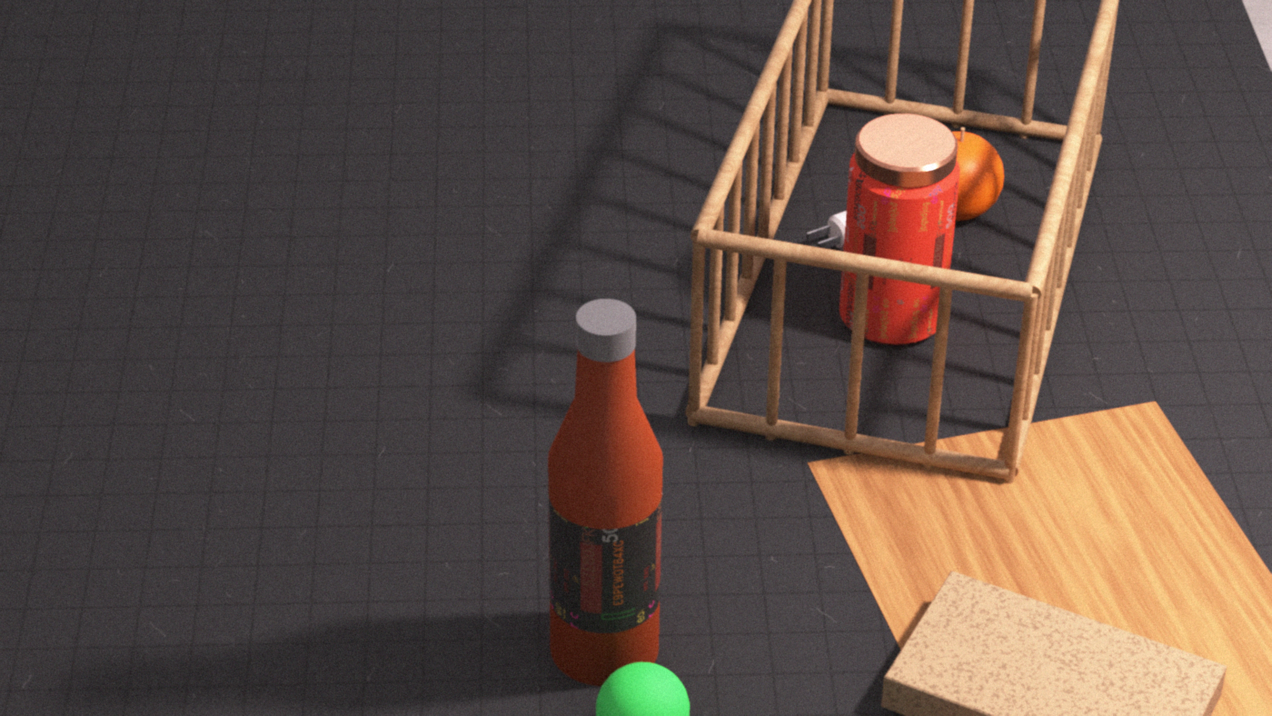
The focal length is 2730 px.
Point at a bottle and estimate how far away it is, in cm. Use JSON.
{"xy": [604, 508], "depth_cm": 140.7}
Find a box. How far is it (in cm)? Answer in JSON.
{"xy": [1038, 662], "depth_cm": 147.1}
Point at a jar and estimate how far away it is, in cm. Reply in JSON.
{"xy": [900, 221], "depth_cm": 165.7}
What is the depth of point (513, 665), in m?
1.499
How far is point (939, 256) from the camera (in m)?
1.685
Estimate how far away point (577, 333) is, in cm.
136.8
